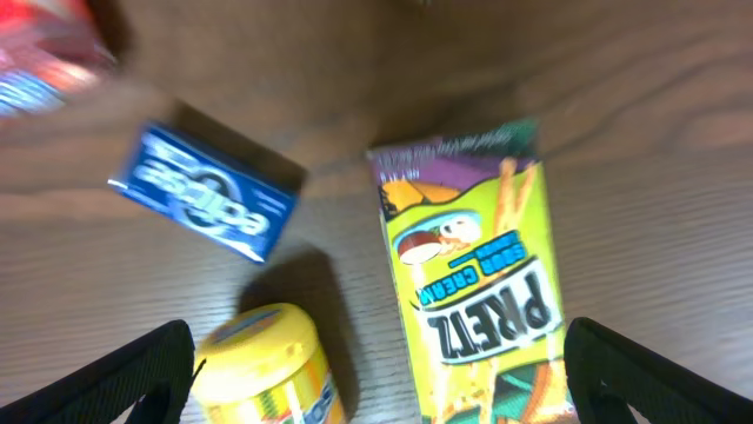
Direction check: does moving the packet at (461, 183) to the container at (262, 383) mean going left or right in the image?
left
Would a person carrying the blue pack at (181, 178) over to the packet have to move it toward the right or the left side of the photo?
right
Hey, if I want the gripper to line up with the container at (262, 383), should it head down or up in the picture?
down
